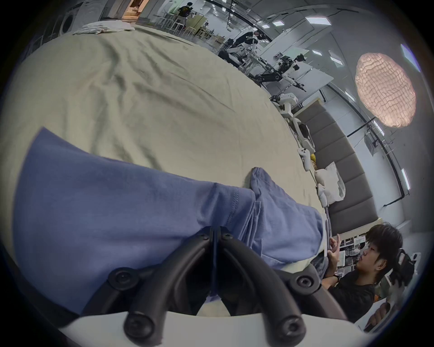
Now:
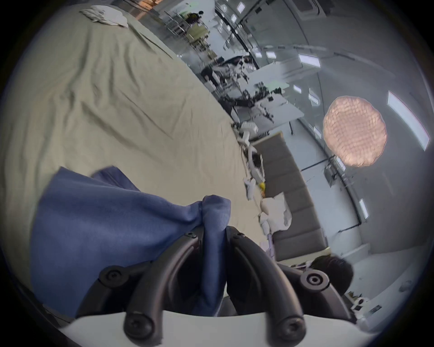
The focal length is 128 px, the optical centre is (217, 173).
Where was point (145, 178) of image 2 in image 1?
[228, 150]
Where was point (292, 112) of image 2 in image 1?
[321, 78]
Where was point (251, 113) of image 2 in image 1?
[280, 86]
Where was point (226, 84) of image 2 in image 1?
[245, 64]
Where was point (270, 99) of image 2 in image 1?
[296, 67]
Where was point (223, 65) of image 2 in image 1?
[237, 45]
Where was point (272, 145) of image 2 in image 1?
[312, 114]
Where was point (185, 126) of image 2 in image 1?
[239, 101]
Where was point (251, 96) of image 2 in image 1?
[276, 69]
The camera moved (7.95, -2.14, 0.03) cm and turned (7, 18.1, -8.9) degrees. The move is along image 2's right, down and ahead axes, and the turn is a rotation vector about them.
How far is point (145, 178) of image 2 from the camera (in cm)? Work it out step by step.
In image 1: (228, 150)
Lens distortion: too large to triangulate
Depth by eye ≈ 19.1 cm
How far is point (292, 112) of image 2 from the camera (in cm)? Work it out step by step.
In image 1: (321, 78)
Lens distortion: too large to triangulate
Depth by eye ≈ 254.0 cm
